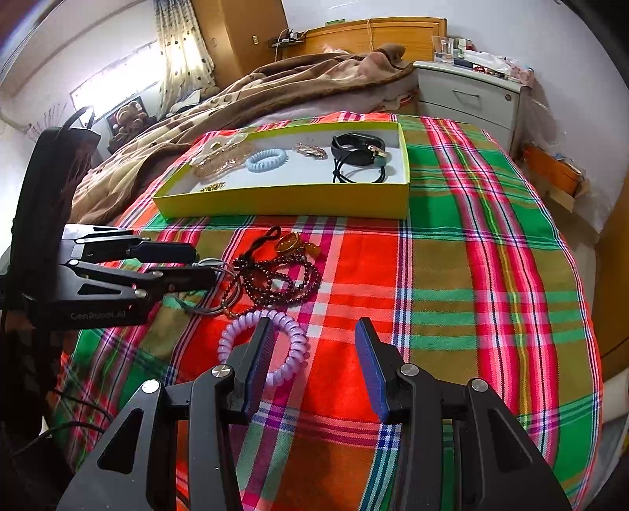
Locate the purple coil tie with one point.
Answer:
[297, 347]

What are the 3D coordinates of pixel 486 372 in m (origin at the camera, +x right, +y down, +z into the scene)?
(0.096, 0.060, 0.099)

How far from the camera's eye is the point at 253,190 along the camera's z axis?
192 millimetres

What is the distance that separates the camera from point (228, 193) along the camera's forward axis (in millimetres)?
201

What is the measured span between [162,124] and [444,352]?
69.04 inches

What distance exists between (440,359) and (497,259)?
92 mm

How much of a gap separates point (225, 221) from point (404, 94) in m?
0.909

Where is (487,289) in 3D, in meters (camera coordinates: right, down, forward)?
(0.116, 0.017, 0.130)

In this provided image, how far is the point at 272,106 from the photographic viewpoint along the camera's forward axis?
55.4 centimetres

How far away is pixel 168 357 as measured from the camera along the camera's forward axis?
0.139 meters

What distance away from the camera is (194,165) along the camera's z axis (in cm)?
27.5

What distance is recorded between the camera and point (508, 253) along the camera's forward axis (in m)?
0.142

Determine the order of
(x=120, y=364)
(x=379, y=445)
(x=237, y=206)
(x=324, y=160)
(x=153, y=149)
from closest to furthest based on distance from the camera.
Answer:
(x=379, y=445) < (x=120, y=364) < (x=237, y=206) < (x=324, y=160) < (x=153, y=149)

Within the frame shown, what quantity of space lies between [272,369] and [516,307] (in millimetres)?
161

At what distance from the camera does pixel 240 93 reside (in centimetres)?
91.9

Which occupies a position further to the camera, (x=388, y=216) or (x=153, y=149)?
(x=153, y=149)

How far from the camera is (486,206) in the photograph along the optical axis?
0.174 metres

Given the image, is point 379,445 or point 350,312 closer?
point 379,445
